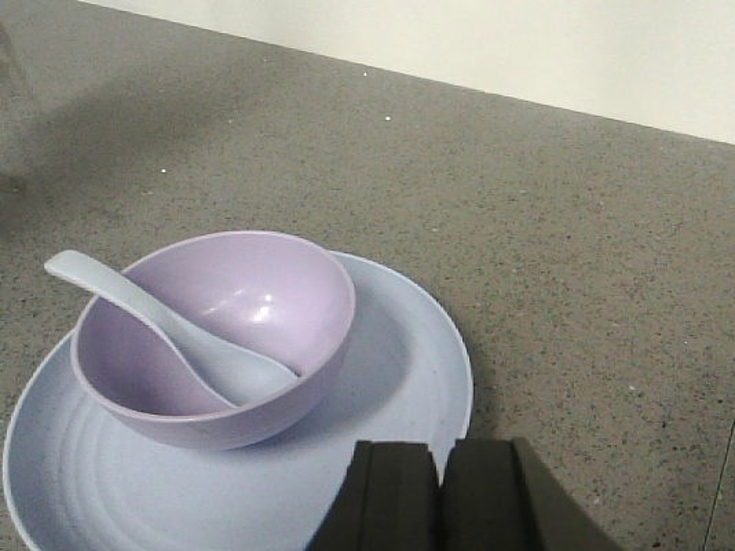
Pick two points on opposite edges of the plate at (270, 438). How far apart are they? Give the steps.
Real size ≈ 21.3 cm
Edge pixels: (12, 517), (471, 378)
Apparent size = √((471 − 12)² + (517 − 378)²) = 480 px
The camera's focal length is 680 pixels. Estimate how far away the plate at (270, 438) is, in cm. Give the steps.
Distance from the camera = focal length × real size ÷ apparent size = 680 × 21.3 ÷ 480 = 30.2 cm
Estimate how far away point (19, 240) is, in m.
0.486
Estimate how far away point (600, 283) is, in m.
0.449
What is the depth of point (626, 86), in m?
0.592
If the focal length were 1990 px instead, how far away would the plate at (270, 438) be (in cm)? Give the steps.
Distance from the camera = focal length × real size ÷ apparent size = 1990 × 21.3 ÷ 480 = 88.3 cm
